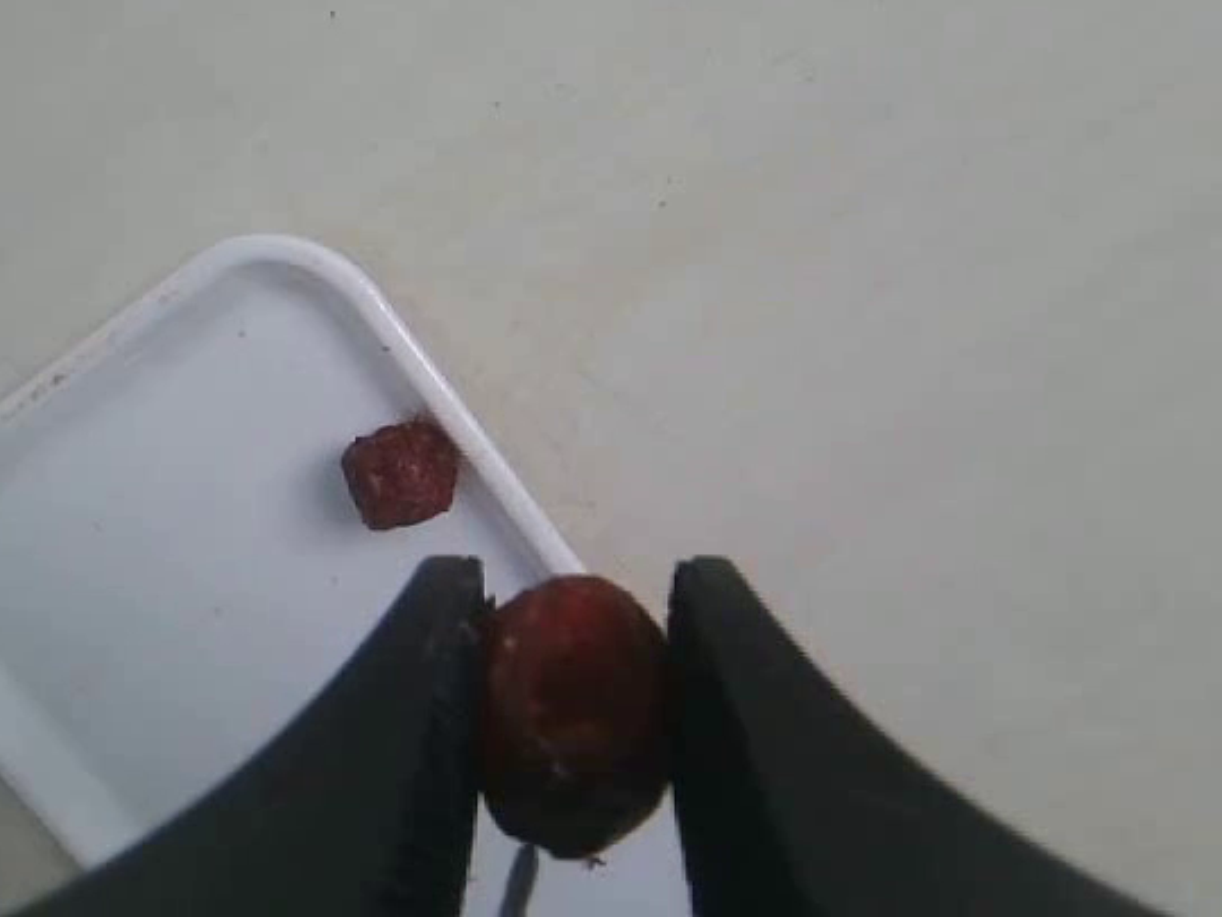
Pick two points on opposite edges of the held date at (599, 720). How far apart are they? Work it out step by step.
True size ≈ 1.8 cm
Edges: (480, 720), (666, 720)
Apparent size = 666 - 480 = 186 px
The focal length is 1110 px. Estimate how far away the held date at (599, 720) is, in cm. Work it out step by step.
Distance from the camera = focal length * true size / apparent size = 1110 * 1.8 / 186 = 10.7 cm
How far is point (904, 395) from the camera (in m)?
0.252
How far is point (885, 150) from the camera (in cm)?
23.6
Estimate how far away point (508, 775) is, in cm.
10.3
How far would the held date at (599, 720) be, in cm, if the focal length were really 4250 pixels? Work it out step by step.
Distance from the camera = focal length * true size / apparent size = 4250 * 1.8 / 186 = 41.1 cm
